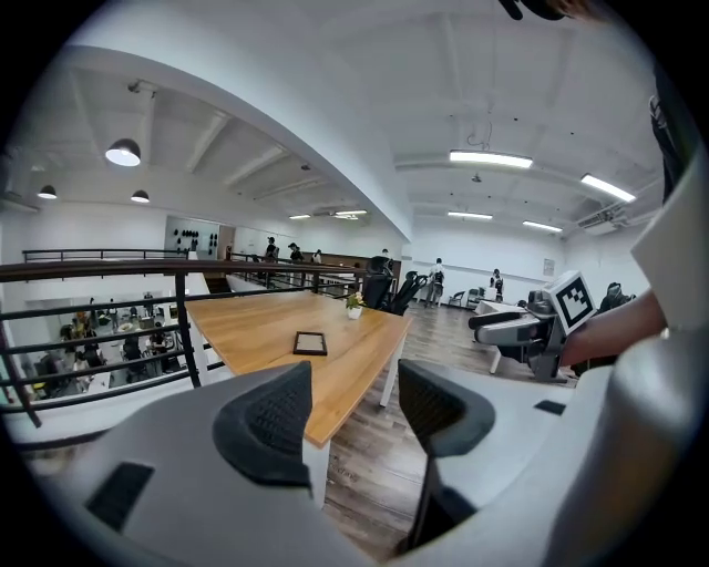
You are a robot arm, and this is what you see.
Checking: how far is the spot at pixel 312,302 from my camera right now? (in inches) 45.4 in
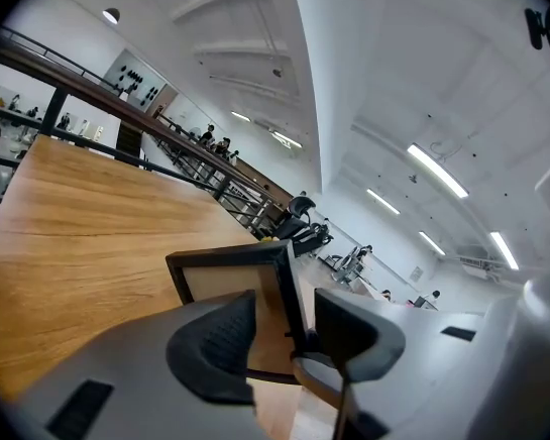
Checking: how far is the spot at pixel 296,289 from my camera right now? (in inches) 3.5 in
